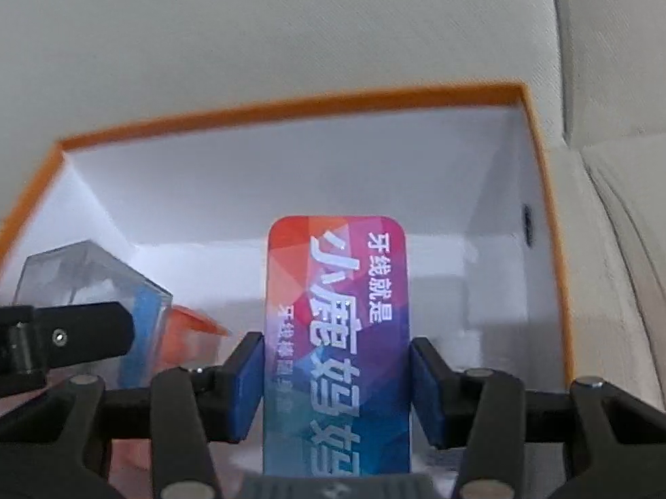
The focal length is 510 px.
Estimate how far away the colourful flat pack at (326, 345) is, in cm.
13.9
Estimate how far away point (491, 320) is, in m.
0.278
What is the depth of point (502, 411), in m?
0.080
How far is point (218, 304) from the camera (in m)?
0.331
